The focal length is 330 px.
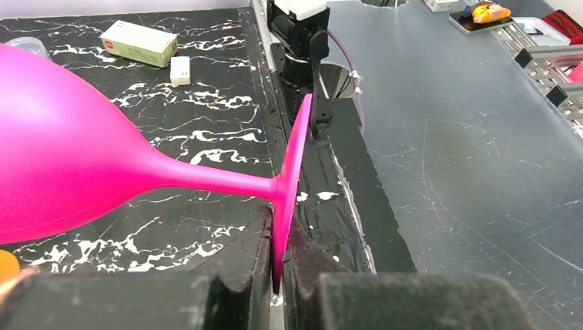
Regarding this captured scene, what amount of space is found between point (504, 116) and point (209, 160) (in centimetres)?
51.2

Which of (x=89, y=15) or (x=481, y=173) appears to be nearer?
(x=481, y=173)

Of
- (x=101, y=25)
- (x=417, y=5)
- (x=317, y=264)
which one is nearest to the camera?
(x=317, y=264)

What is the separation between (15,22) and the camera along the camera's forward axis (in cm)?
60.8

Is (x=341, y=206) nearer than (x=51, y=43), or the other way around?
(x=341, y=206)

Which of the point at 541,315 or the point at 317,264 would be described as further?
the point at 541,315

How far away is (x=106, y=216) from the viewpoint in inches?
16.06

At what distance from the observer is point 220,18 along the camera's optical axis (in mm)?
677

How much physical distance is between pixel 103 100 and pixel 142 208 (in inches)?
13.01

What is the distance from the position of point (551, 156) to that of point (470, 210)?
0.202 meters

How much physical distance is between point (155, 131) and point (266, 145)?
0.546ft

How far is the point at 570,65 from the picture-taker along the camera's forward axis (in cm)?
69.2

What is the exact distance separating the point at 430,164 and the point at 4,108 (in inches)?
20.12

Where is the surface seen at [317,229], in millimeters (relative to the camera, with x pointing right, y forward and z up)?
(34, 433, -84)

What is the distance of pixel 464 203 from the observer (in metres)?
0.477

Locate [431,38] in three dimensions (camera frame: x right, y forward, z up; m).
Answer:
(0.293, 0.709, 0.264)

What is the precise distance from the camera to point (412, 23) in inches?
28.99

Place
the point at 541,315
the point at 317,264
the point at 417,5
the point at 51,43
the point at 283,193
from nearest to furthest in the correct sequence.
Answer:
the point at 317,264, the point at 283,193, the point at 541,315, the point at 51,43, the point at 417,5

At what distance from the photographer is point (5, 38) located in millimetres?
580

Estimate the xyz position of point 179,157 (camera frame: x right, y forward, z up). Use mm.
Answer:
(-159, 470, 10)

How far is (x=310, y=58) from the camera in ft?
1.630

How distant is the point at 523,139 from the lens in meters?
0.565

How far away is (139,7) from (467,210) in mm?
707
